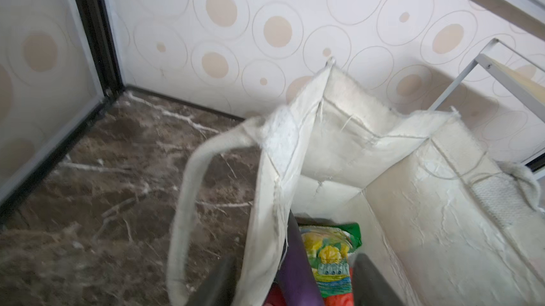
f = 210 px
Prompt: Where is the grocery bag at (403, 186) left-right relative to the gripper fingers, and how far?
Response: 134 mm right

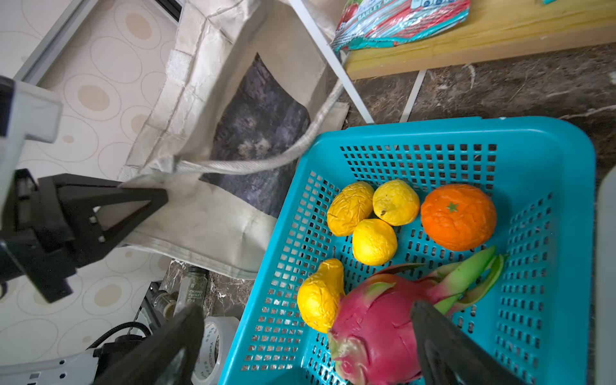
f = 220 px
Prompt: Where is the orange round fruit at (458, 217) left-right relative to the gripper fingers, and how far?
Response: 150 mm right

